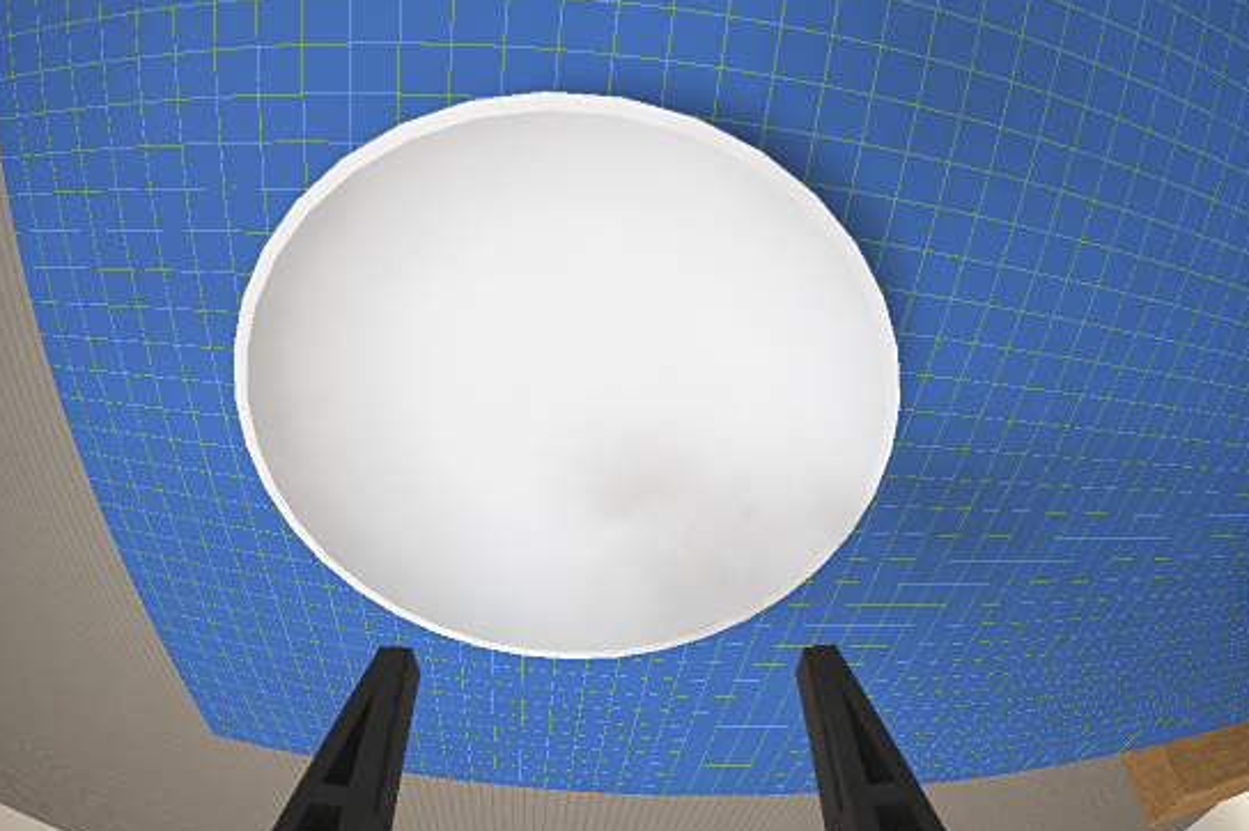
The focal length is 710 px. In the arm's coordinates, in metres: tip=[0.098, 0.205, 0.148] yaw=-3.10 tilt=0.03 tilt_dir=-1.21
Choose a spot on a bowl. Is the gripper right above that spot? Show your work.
Bowl: pixel (565, 375)
Spot straight below the gripper: (610, 418)
Error right in the image ~ -0.010 m
Error up in the image ~ 0.012 m
Image right, in the arm's axes = (cos(yaw), sin(yaw)) = (cos(-3.10), sin(-3.10)) = (-0.999, -0.042)
Image up, in the arm's axes = (-sin(yaw), cos(yaw)) = (0.042, -0.999)
Move = error right * image right + error up * image up = -0.010 * (-0.999, -0.042) + 0.012 * (0.042, -0.999) = (0.010, -0.012) m
Target = tip + move = (0.098, 0.205) + (0.010, -0.012) = (0.108, 0.193) m
Length of the move = sqrt(0.010**2 + (-0.012)**2) = 0.016 m
Lined up (within 0.02 m)? 0.016 < 0.02, so yes
